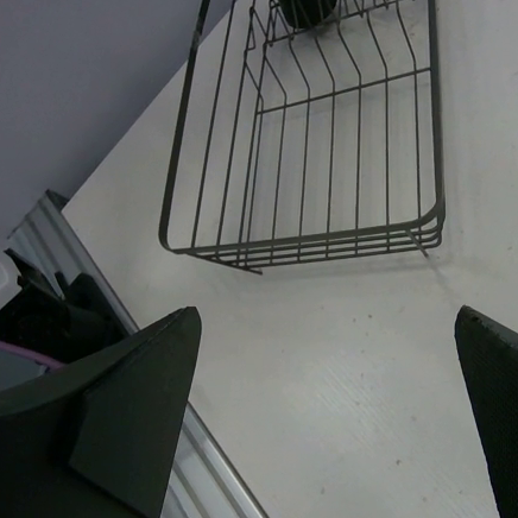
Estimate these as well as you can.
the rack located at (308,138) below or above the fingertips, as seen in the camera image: above
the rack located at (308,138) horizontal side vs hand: left
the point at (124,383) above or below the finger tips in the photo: below
